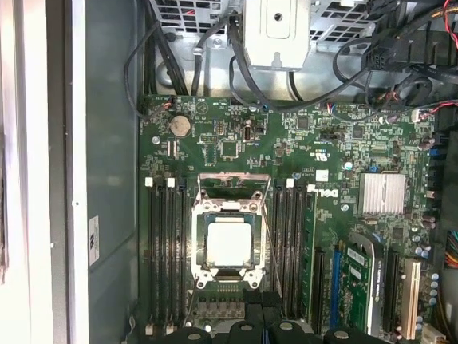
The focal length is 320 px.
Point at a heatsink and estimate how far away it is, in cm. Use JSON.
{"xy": [381, 189], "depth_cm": 32.8}
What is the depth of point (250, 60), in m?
0.233
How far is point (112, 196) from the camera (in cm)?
24.5
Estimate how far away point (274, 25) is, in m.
0.232
